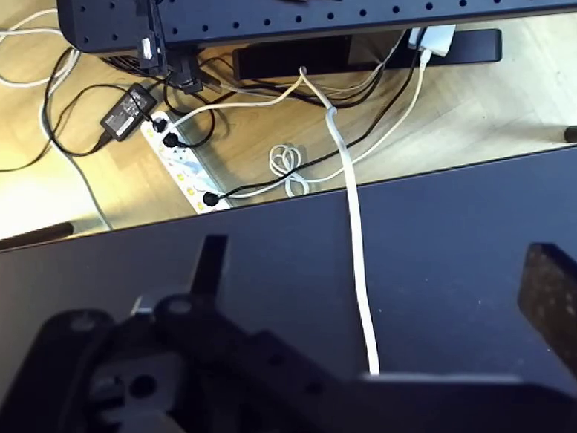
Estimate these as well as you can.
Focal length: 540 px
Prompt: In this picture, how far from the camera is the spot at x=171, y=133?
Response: 128.0 cm

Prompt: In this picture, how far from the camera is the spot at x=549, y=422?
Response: 8.8 cm

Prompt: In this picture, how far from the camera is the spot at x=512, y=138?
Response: 124.8 cm

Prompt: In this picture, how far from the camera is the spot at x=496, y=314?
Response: 55.0 cm

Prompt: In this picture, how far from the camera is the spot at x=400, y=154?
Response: 127.4 cm

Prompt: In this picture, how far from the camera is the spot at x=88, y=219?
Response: 142.0 cm

